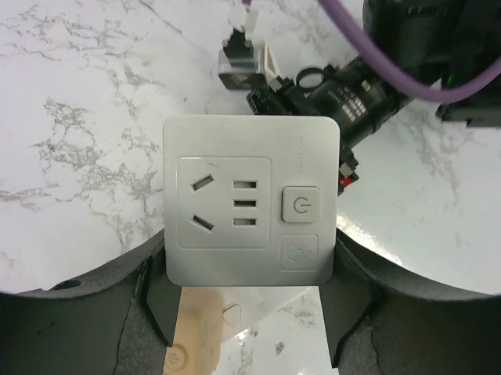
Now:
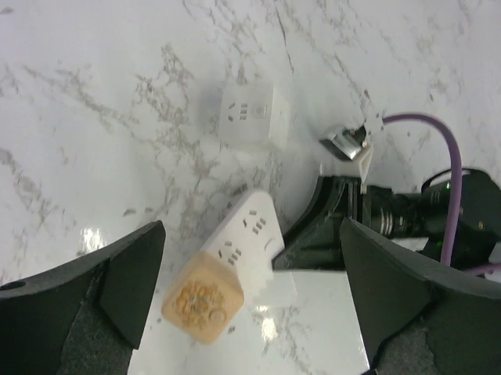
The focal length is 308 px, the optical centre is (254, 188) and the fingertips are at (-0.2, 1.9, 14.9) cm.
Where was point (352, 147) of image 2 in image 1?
[248, 59]
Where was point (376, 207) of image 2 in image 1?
[323, 94]
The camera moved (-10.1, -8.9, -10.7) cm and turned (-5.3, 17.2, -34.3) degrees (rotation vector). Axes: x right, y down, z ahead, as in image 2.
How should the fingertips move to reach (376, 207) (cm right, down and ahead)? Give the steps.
In image 1: (323, 94)
Lens distortion: small
Without the rotation = (323, 94) rotated by (5.3, -17.2, 34.3) degrees = (283, 97)
Shift in y = 97 - 207 = -110 px
Pixels from centre = 97 - 188 = -91 px
Depth = (focal length * move down - pixels from centre * move ahead) / shift = (308 * (-8.9) - (-91) * (-10.7)) / (-110) = (-2741.2 - 973.7) / (-110) = -3714.9 / (-110) = 33.8 cm
Right of the camera = (x - centre x) * depth / focal length = (376 - 254) * 33.8 / 308 = 13.4 cm
Down from the camera = (y - centre y) * depth / focal length = (207 - 188) * 33.8 / 308 = 2.1 cm
From the fingertips = (right, down, depth) - fingertips = (13.4, 2.1, 33.8) - (-0.2, 1.9, 14.9) = (13.6, 0.2, 18.9) cm
Between the fingers? no
